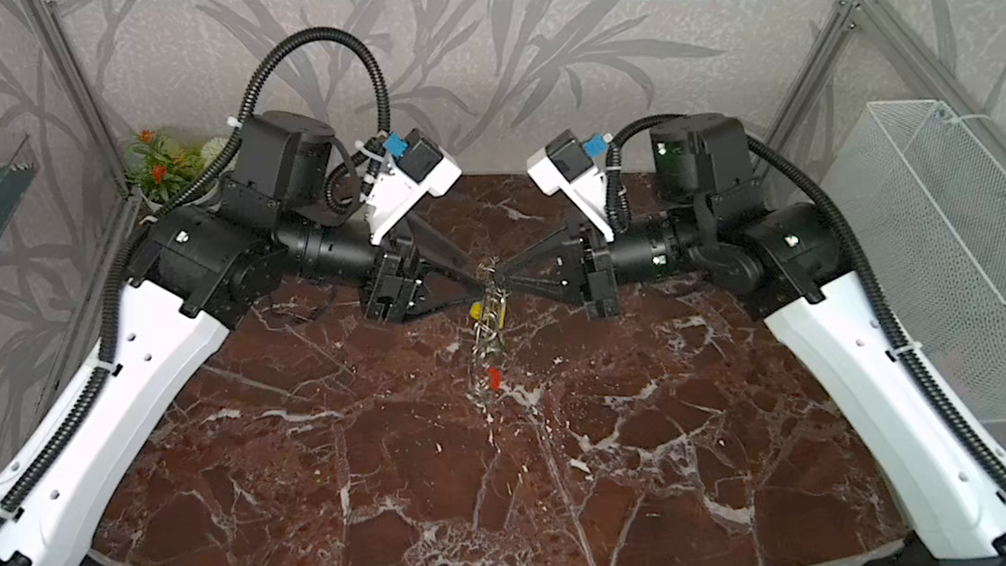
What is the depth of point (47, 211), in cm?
104.7
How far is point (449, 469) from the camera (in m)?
0.891
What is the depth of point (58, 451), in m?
0.405
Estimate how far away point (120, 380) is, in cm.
42.1
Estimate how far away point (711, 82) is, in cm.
112.6
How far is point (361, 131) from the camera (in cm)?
120.7
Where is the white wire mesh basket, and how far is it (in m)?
(1002, 310), 0.622 m
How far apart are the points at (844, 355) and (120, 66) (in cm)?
105.7
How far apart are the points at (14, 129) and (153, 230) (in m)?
0.641
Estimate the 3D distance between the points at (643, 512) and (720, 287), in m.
0.481
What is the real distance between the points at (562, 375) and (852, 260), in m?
0.557
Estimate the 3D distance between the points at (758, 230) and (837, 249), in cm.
5.3
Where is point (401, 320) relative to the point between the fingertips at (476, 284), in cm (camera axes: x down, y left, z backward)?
2.6, 6.5, 4.7
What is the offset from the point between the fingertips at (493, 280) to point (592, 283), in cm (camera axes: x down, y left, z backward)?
-0.2, -7.3, 5.9
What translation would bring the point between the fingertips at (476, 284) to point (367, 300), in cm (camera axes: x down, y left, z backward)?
0.8, 9.1, 6.1
